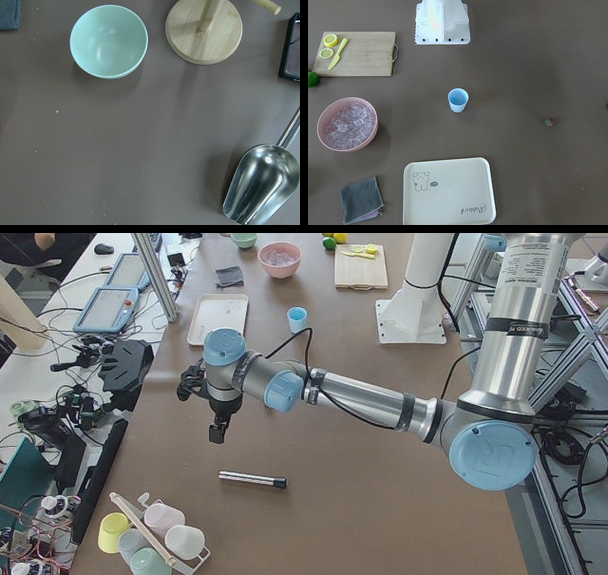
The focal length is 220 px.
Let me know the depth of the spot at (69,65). 43 cm
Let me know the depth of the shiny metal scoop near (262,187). 36 cm
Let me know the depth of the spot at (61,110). 41 cm
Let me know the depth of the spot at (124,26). 40 cm
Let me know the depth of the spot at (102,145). 40 cm
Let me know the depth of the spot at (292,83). 42 cm
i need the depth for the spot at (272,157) 37 cm
